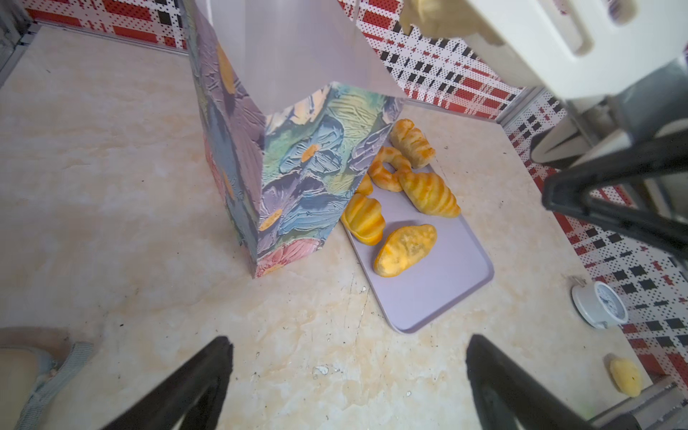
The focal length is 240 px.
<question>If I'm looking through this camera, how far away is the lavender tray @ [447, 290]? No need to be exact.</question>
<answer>0.43 meters</answer>
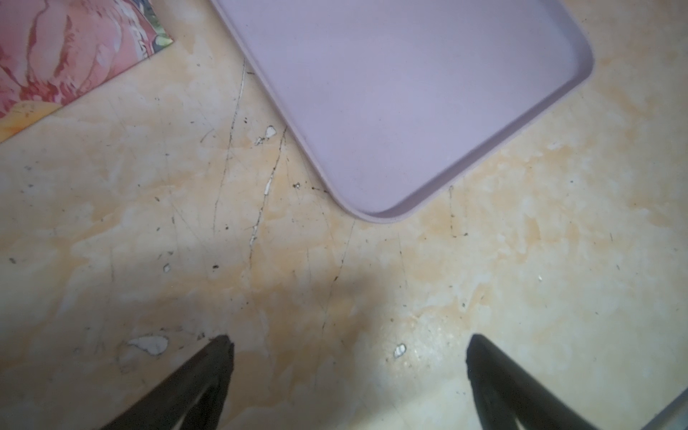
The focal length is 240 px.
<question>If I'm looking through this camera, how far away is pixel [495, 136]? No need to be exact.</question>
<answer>0.18 meters</answer>
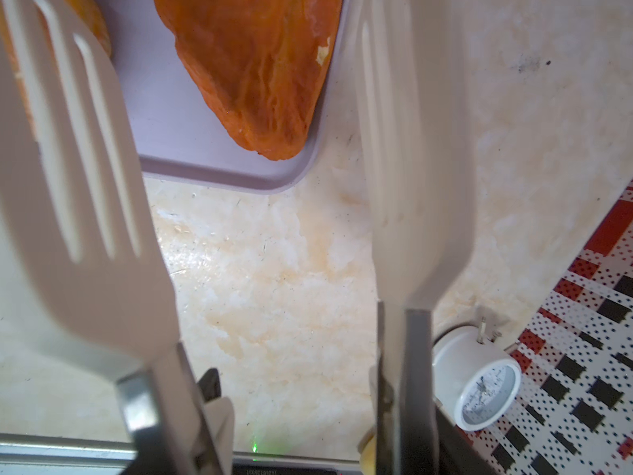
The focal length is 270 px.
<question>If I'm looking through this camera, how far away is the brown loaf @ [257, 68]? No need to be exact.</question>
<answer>0.13 meters</answer>
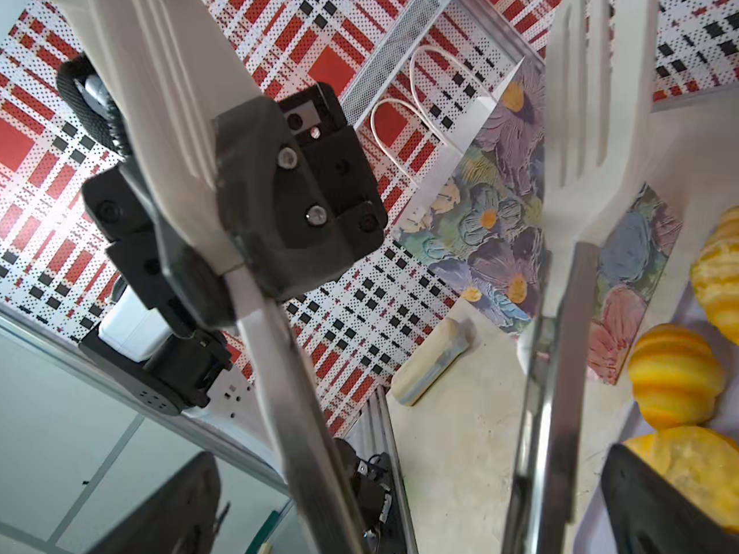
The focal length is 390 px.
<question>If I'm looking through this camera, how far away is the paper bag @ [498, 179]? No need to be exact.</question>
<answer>0.37 meters</answer>
